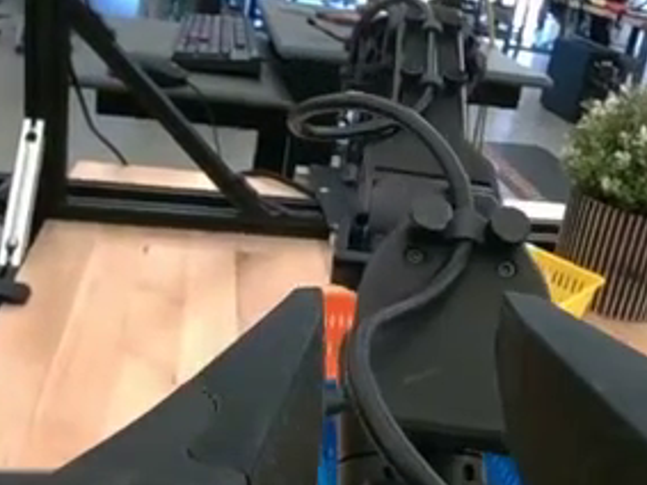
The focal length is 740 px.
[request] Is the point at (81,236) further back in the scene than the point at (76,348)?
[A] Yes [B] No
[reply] [A] Yes
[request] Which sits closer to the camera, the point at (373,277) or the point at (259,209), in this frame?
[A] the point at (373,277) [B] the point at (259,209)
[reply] [A] the point at (373,277)
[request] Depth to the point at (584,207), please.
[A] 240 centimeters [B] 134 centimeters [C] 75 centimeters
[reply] [C] 75 centimeters
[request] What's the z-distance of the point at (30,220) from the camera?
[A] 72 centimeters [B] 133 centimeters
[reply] [A] 72 centimeters
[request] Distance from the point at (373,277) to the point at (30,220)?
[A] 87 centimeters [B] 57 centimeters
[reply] [B] 57 centimeters
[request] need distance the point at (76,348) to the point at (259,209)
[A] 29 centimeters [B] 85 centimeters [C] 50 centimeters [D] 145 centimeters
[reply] [A] 29 centimeters
